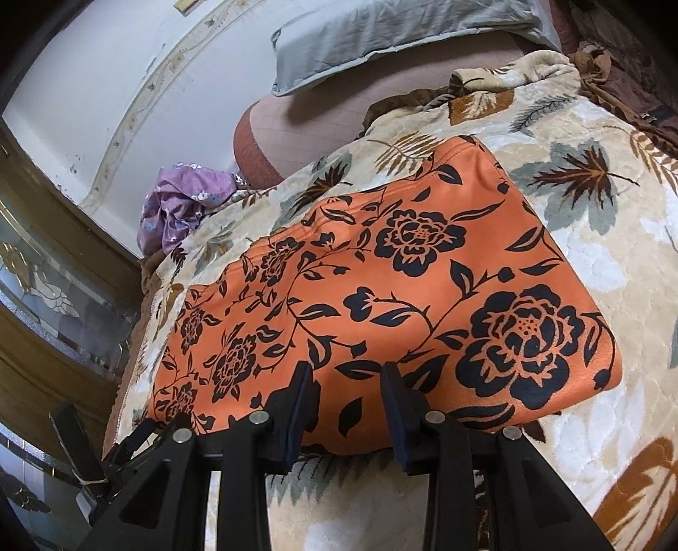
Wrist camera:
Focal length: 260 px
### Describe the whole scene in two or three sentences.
An orange cloth with a black floral pattern lies on a bed covered by a cream bedspread printed with leaves. Behind it are a grey pillow on a pinkish padded shape and a bunched purple cloth, with a pale wall and a wood-framed glass panel to the left. Black gripper fingers reach in from the bottom of the view.

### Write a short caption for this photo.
A black gripper in front of a floral cloth laid out on a bed.

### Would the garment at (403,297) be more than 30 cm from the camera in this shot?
No.

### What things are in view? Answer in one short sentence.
An orange floral cloth, a leaf-print bedspread, a grey pillow, a pinkish padded shape, a purple bunched cloth, brown fabric, a wood-framed glass panel, a wall and black gripper fingers.

